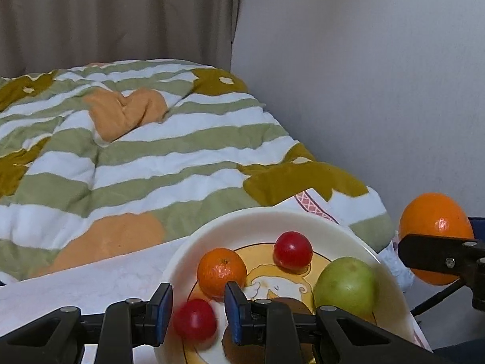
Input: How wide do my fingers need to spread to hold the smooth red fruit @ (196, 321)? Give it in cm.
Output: Approx. 2.7 cm.
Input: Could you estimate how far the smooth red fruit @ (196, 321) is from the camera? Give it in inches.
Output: Approx. 7.1 in.
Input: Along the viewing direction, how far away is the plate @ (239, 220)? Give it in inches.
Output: Approx. 9.4 in.
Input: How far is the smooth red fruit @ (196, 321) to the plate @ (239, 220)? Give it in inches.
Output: Approx. 3.7 in.
